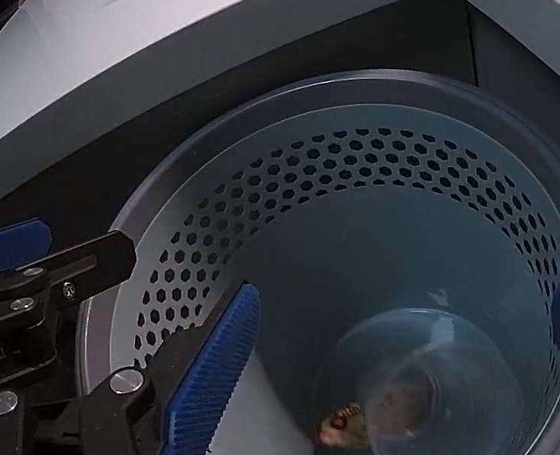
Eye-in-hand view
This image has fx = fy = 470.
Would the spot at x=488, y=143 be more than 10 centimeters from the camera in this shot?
yes
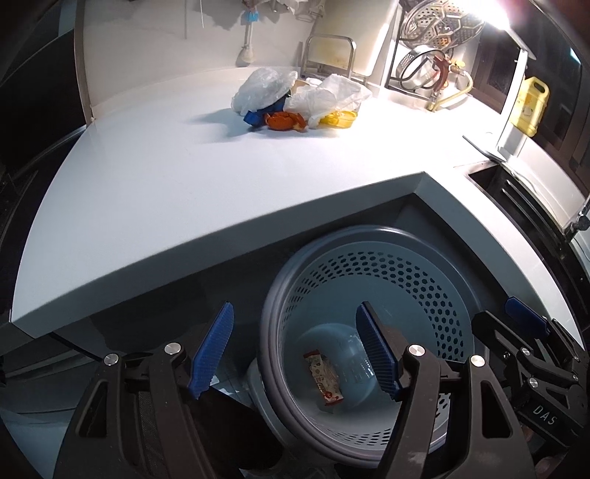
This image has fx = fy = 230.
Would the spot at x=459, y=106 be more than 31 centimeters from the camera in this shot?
yes
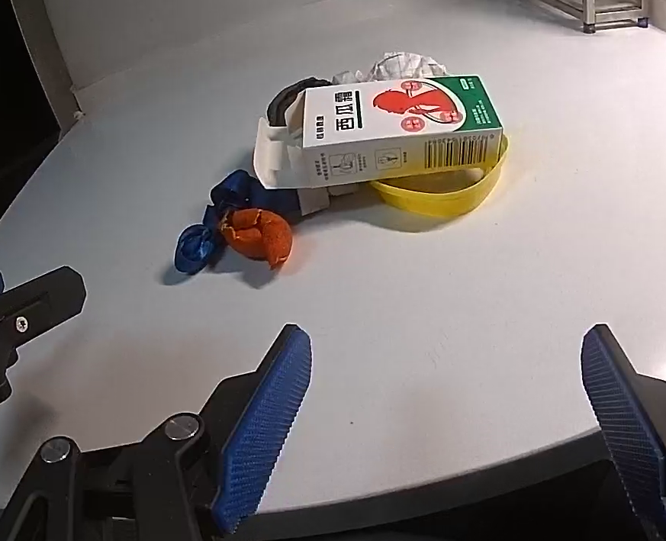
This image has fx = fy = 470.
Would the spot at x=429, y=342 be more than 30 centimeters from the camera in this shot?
no
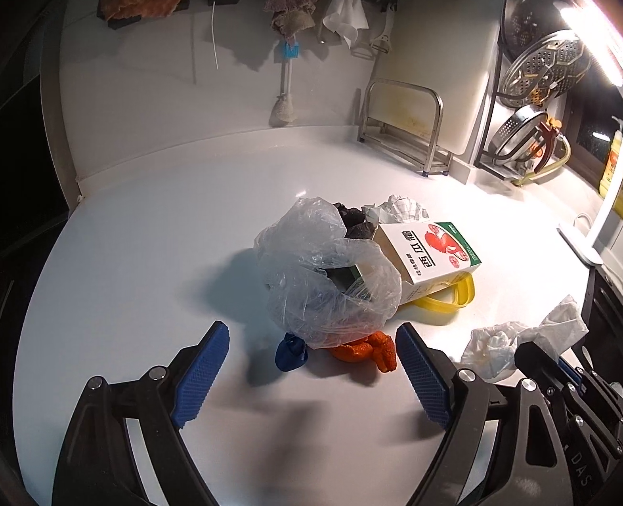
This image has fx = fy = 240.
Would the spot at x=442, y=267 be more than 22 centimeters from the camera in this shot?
no
